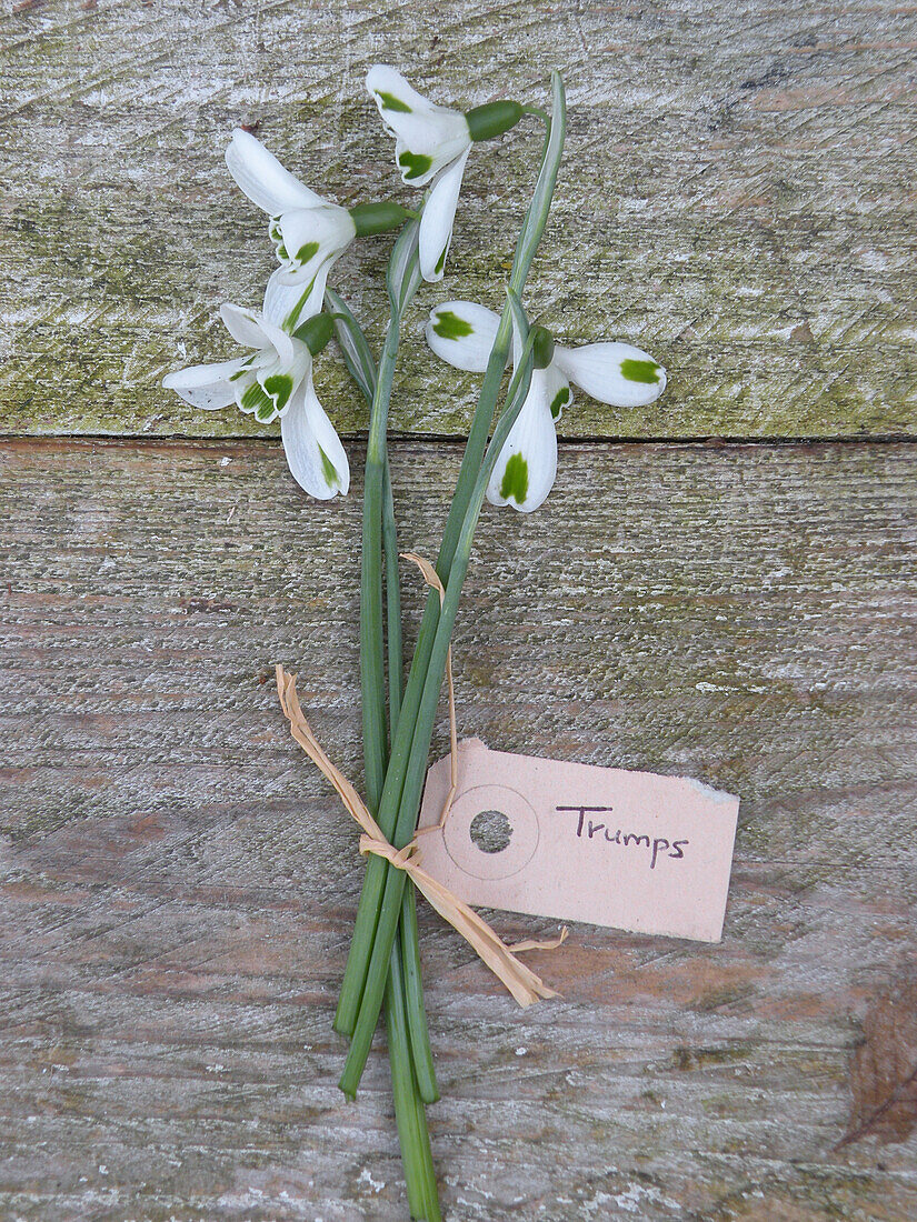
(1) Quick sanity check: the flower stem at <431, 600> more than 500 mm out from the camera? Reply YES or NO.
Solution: NO
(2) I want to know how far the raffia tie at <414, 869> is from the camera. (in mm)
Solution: ~221 mm
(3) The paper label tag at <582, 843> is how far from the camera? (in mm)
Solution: ~237 mm
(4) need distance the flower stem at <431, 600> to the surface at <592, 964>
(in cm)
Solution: ~8.0 cm
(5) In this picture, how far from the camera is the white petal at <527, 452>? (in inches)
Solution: ~8.7 in
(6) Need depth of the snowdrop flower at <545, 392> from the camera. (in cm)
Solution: ~22.3 cm
